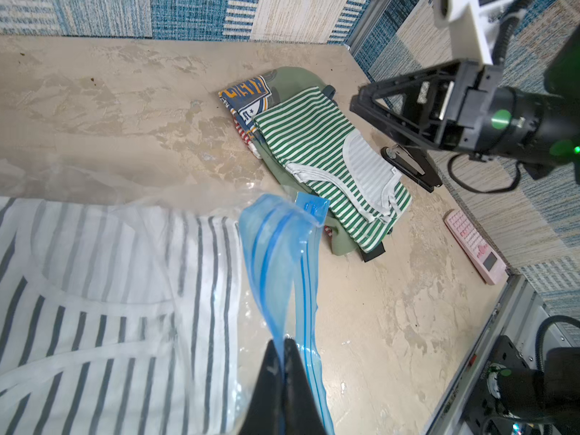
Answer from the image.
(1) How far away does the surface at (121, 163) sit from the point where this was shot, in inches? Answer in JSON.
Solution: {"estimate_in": 12.0}
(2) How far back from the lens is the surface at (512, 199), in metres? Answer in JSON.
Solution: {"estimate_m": 0.569}
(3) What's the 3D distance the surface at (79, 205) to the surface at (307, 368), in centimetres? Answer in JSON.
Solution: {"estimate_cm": 32.1}
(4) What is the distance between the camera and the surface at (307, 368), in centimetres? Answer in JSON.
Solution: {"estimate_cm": 30.3}
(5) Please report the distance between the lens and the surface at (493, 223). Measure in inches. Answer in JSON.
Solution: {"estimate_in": 24.1}
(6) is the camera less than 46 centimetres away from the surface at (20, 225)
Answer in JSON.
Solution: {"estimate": true}
